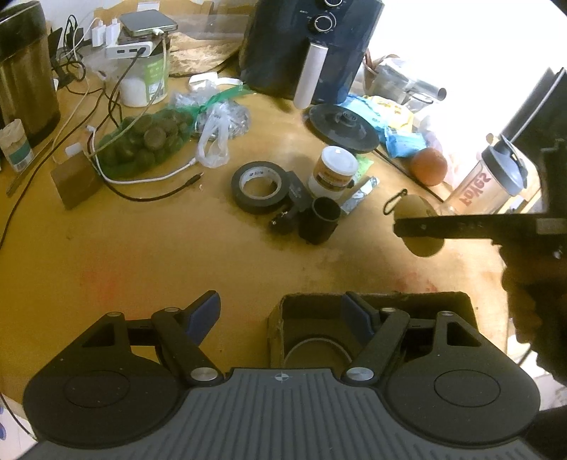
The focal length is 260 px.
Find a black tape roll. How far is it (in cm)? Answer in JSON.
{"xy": [259, 186], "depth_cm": 35.9}
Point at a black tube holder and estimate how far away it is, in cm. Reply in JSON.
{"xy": [319, 221], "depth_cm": 29.9}
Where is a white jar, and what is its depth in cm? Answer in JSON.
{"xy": [333, 170], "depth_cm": 33.0}
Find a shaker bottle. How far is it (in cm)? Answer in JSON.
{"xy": [496, 177], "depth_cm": 29.3}
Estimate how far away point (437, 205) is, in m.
0.462
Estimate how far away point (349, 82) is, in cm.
50.8
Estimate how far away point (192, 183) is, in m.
0.331
